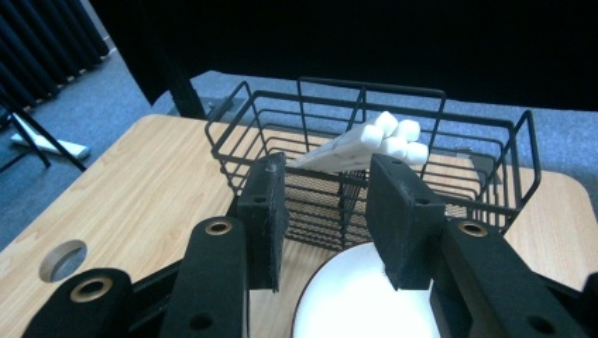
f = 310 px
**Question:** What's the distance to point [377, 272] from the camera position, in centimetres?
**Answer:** approx. 19.0 centimetres

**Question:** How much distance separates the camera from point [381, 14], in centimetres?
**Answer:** approx. 86.5 centimetres

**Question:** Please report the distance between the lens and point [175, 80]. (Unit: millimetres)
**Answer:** approx. 1326 millimetres

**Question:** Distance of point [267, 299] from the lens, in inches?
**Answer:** approx. 11.0 inches

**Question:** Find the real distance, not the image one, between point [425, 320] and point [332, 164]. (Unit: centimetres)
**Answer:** approx. 10.9 centimetres

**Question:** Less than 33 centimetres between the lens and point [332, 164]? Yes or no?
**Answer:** yes

